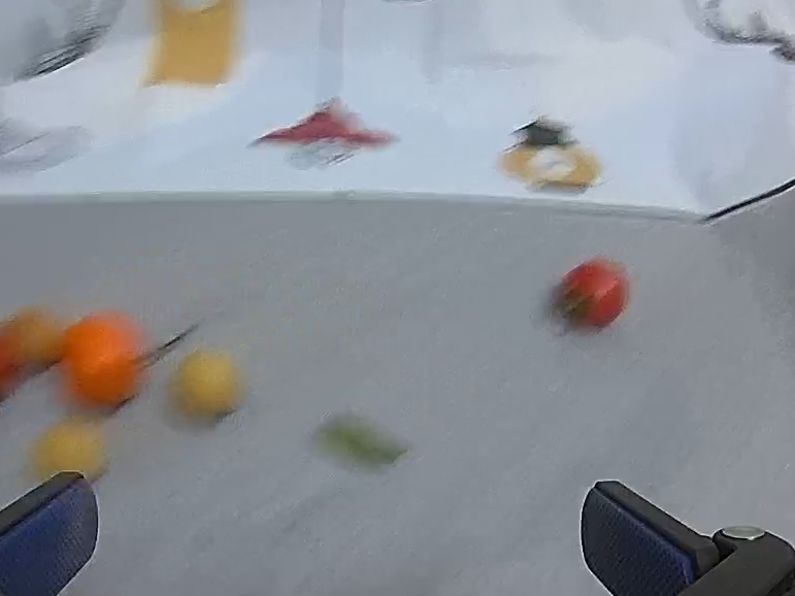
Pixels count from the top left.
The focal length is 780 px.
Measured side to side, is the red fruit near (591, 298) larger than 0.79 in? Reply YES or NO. YES
